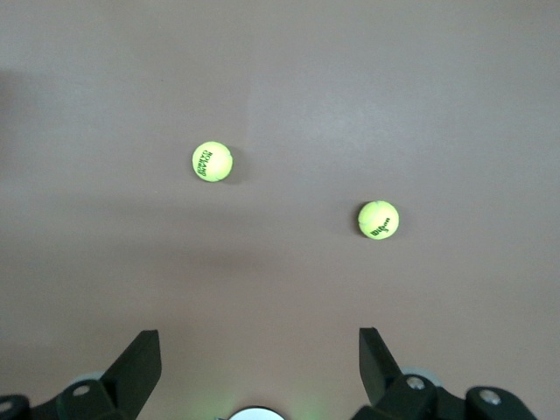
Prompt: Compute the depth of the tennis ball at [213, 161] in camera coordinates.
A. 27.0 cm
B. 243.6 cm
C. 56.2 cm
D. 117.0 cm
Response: C

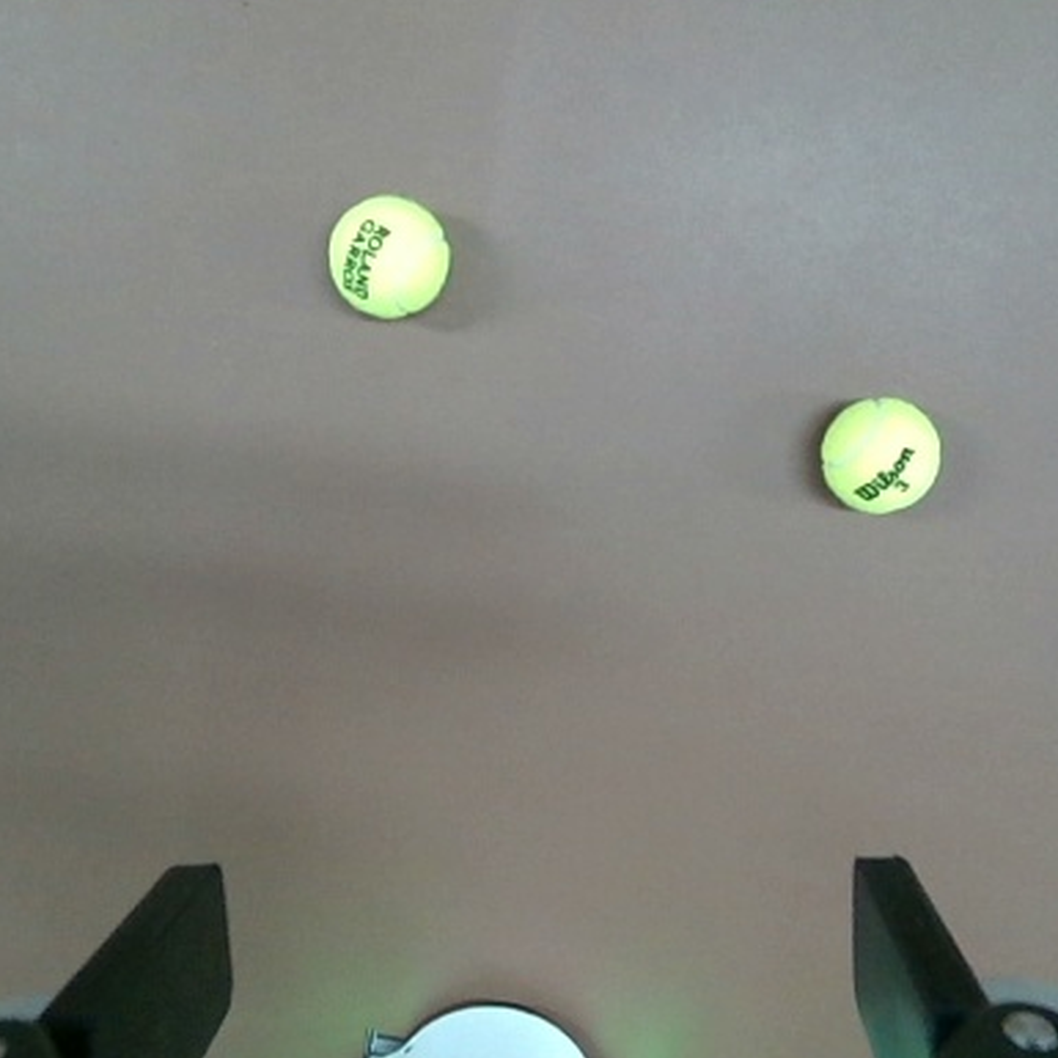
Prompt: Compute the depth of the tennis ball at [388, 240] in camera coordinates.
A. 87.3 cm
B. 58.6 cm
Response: B

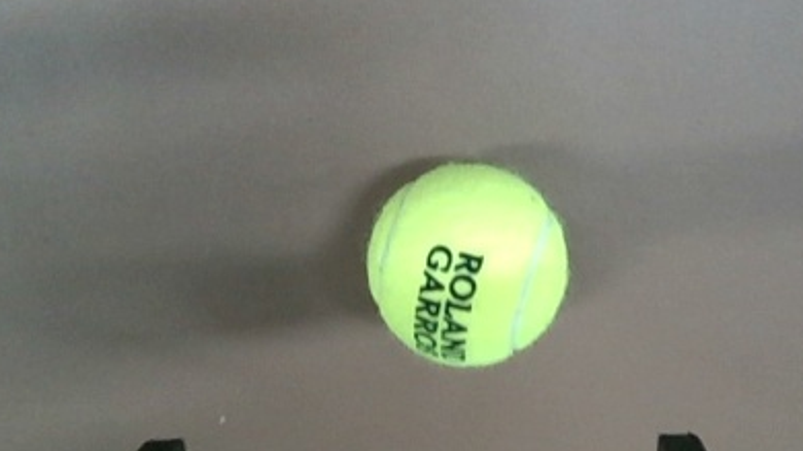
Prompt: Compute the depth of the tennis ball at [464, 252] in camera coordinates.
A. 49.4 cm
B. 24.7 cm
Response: B

